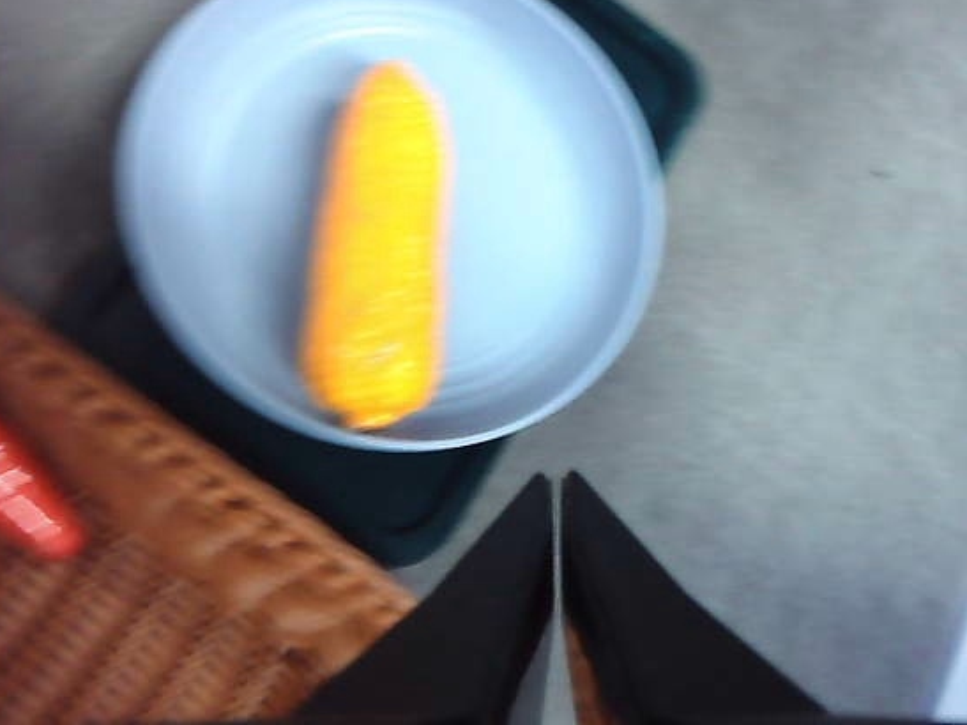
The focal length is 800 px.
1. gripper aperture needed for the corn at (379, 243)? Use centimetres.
4.9 centimetres
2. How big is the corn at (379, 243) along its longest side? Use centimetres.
14.4 centimetres
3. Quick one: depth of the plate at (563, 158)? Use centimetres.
36.2 centimetres
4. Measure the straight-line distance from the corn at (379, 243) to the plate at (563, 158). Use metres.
0.112 metres
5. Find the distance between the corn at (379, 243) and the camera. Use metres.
0.282 metres
